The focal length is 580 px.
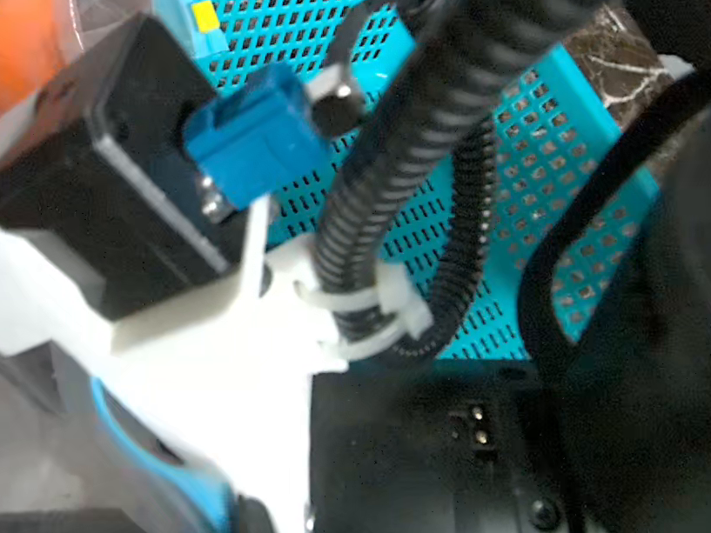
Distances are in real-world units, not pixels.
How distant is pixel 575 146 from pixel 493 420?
309mm

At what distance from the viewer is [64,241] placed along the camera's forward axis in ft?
0.253

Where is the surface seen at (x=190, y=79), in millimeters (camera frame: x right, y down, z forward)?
(-30, -32, 99)

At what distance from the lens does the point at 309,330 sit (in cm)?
12.3

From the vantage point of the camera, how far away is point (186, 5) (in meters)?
0.239

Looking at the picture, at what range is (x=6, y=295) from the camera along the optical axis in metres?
0.078

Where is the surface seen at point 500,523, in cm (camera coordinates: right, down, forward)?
(2.5, 4.5, 12.8)

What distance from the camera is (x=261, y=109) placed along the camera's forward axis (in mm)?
93

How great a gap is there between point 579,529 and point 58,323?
10.1 cm

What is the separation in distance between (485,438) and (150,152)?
0.089 meters

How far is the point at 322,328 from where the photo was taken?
0.405 ft

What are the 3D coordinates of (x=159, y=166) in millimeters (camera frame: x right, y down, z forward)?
(-29, -14, 82)

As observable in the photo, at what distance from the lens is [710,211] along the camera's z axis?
0.074m

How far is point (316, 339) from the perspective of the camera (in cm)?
12.5

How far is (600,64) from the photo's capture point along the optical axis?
0.640m
